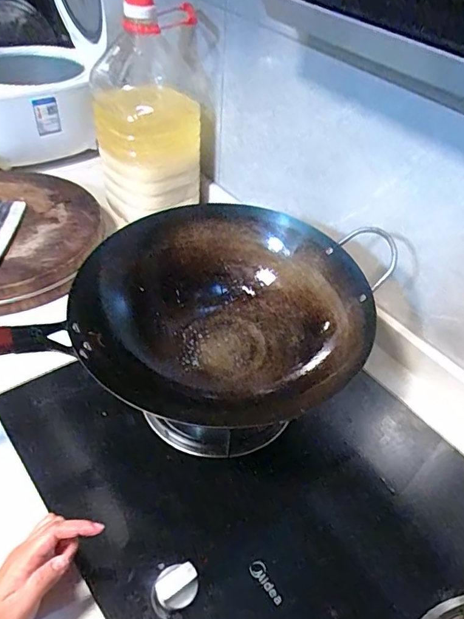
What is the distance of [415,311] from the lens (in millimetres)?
660

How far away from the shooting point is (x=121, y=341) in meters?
0.524

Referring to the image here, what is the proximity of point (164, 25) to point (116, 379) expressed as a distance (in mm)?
565

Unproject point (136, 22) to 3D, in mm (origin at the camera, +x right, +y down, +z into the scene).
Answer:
(-135, -406, 718)

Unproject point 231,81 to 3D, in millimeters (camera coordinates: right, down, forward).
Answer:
(1, -360, 783)

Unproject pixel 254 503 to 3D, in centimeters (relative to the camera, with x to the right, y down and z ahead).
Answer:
(2.5, 21.5, 50.0)

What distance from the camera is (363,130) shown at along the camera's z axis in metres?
0.616

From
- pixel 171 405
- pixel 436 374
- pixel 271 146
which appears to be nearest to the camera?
pixel 171 405

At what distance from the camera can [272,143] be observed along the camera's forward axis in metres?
0.778

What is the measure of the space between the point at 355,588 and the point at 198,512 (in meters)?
0.181

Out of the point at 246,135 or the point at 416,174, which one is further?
the point at 246,135

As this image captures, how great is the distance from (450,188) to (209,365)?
1.154 feet

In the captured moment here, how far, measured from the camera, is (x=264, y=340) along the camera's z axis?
0.601 meters

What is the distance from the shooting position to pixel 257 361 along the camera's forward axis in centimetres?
57.7

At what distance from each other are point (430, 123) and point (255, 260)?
260 mm

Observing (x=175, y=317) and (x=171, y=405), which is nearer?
(x=171, y=405)

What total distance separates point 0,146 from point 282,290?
0.760 meters

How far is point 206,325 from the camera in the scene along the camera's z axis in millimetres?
615

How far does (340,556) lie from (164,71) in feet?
2.665

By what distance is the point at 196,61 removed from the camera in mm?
861

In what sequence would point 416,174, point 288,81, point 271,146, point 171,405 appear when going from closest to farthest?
point 171,405 → point 416,174 → point 288,81 → point 271,146

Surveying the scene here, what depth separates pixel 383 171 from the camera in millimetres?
613

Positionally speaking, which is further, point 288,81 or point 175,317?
point 288,81
